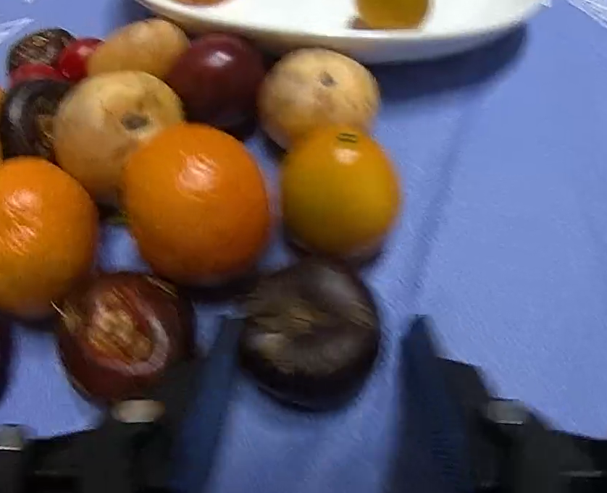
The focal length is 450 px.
Which is farther out, point (234, 153) or point (226, 45)? Answer: point (226, 45)
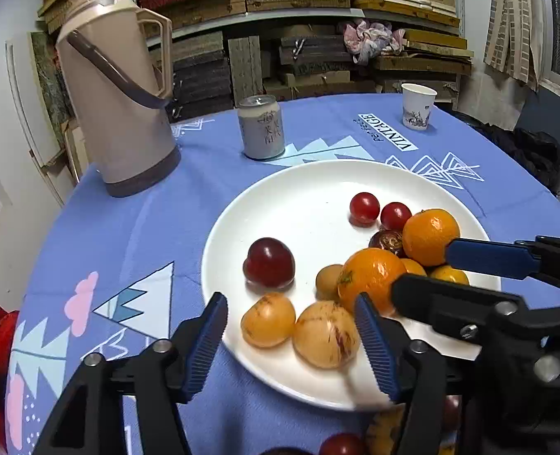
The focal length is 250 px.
Which is farther out, point (134, 92) or point (409, 342)? Answer: point (134, 92)
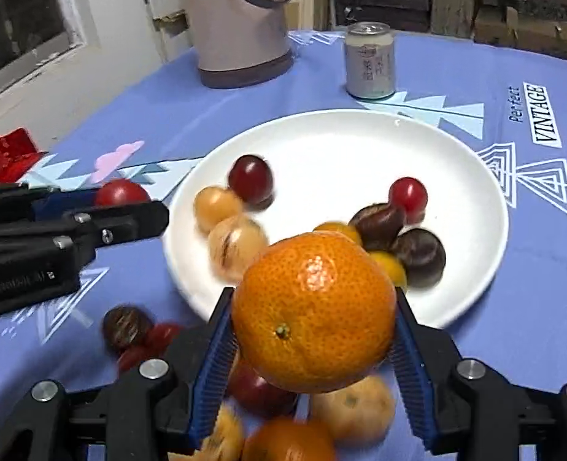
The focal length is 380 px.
Which is farther out, point (28, 49) or point (507, 368)? Answer: point (28, 49)
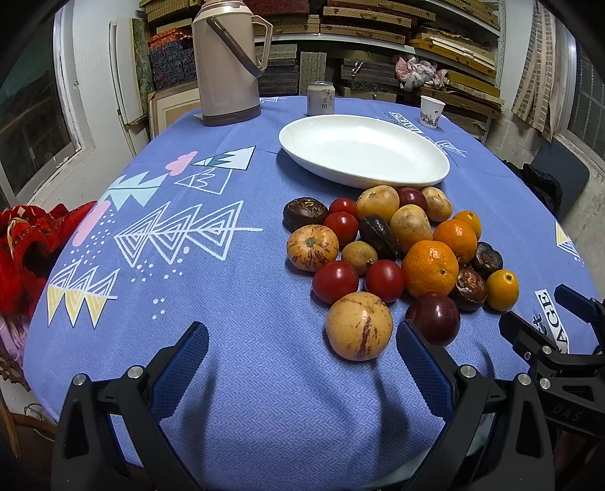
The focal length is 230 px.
Which is farther out, point (431, 145) or point (389, 260)? Answer: point (431, 145)
